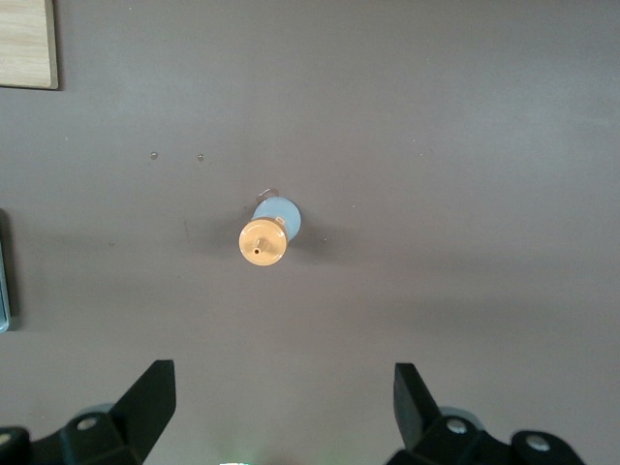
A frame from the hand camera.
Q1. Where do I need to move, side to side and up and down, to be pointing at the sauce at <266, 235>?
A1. Left 3.7 cm; up 2.9 cm.

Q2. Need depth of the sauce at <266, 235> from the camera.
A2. 41.2 cm.

